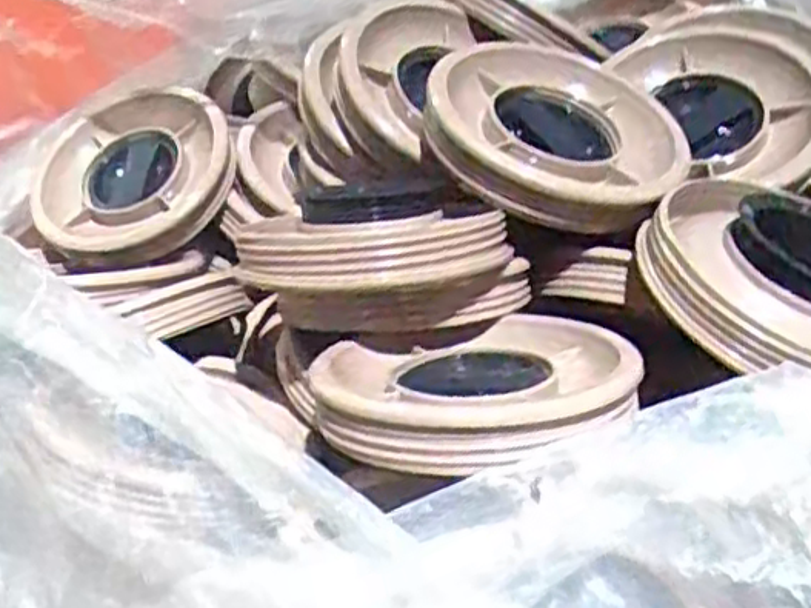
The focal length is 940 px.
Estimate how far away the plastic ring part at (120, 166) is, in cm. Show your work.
Opposite edges: (33, 177), (235, 177)
Actual size ≈ 11.9 cm
Size in the image = 235 − 33 = 202 px
Depth = focal length × actual size ÷ size in the image = 940 × 11.9 ÷ 202 = 55.4 cm
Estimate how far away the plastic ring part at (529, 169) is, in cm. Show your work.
Opposite edges: (435, 63), (679, 185)
Actual size ≈ 12.8 cm
Size in the image = √((679 − 435)² + (185 − 63)²) = 273 px
Depth = focal length × actual size ÷ size in the image = 940 × 12.8 ÷ 273 = 44.1 cm
